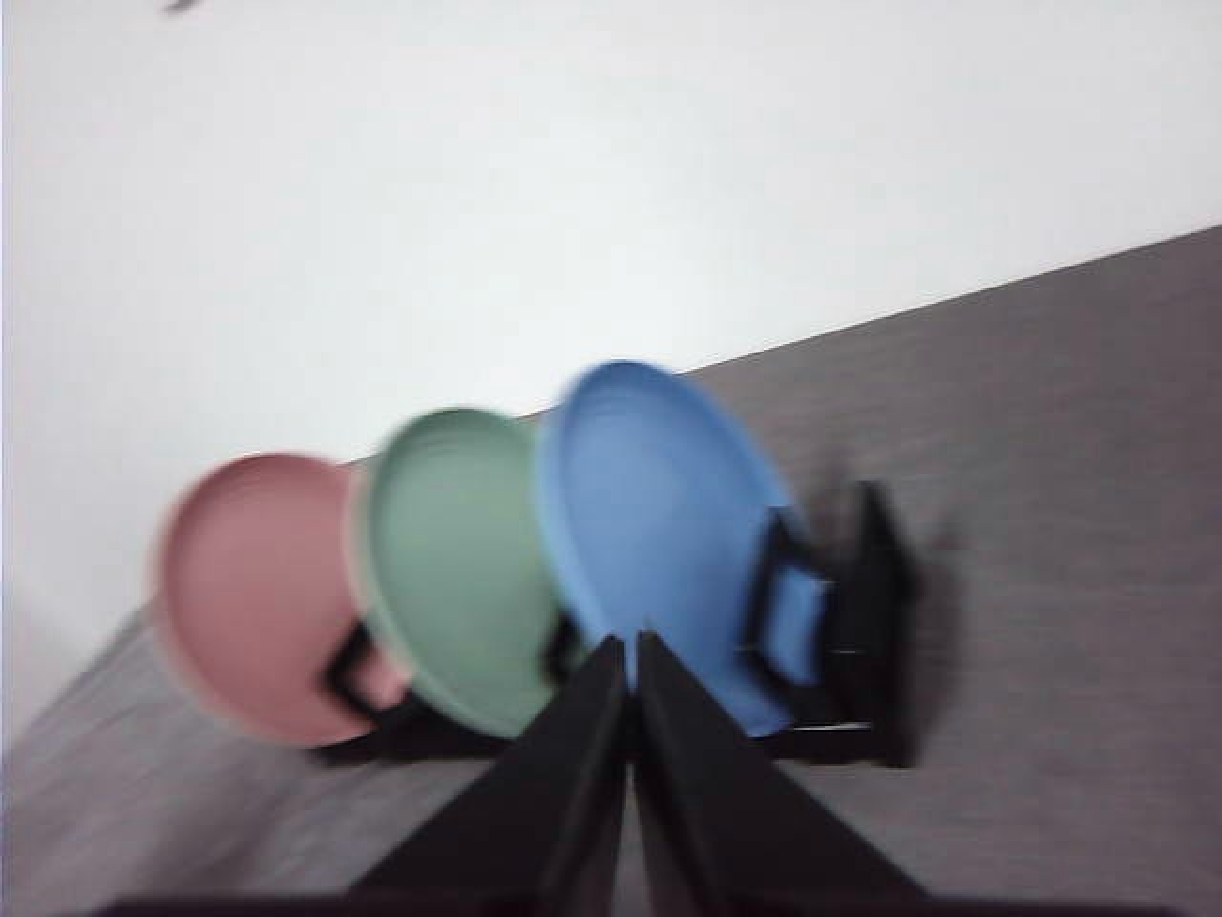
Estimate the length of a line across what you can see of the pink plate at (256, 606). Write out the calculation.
Actual size ~ 18.2 cm
Opposite edges: (245, 460), (266, 738)
Apparent size = sqrt((266 - 245)**2 + (738 - 460)**2) = 279 px
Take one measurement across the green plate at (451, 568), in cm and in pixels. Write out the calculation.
Actual size ~ 17.7 cm
Opposite edges: (430, 414), (475, 728)
Apparent size = sqrt((475 - 430)**2 + (728 - 414)**2) = 317 px
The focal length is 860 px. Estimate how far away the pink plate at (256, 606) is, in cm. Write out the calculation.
Depth = focal length * actual size / apparent size = 860 * 18.2 / 279 = 56.1 cm
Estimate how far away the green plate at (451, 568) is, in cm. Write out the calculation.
Depth = focal length * actual size / apparent size = 860 * 17.7 / 317 = 48.0 cm
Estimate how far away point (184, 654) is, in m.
0.516
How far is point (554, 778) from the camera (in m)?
0.083
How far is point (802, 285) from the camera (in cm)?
75.1
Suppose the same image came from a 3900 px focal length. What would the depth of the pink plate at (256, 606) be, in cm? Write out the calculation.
Depth = focal length * actual size / apparent size = 3900 * 18.2 / 279 = 254.4 cm
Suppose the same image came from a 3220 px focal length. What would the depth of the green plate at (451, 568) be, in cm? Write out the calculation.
Depth = focal length * actual size / apparent size = 3220 * 17.7 / 317 = 179.8 cm
